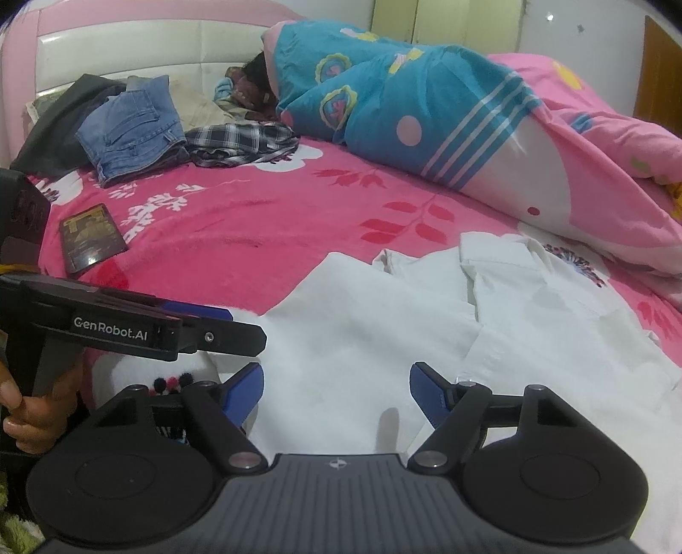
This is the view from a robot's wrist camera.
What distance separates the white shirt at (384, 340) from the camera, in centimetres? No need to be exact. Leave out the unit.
20
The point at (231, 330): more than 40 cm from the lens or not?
no
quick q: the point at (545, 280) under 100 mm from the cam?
no
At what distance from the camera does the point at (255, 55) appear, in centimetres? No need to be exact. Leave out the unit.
102
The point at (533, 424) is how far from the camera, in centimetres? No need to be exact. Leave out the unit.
6
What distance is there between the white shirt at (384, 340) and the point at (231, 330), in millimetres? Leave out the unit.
95
